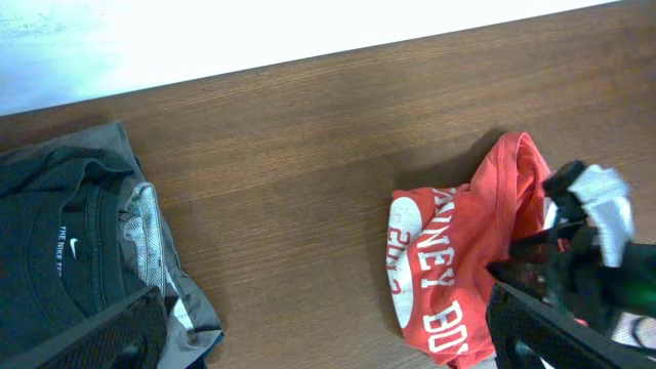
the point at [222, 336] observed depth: 356 mm
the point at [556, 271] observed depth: 269 mm
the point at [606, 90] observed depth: 479 mm
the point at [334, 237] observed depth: 392 mm
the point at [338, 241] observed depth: 391 mm
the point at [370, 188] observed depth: 408 mm
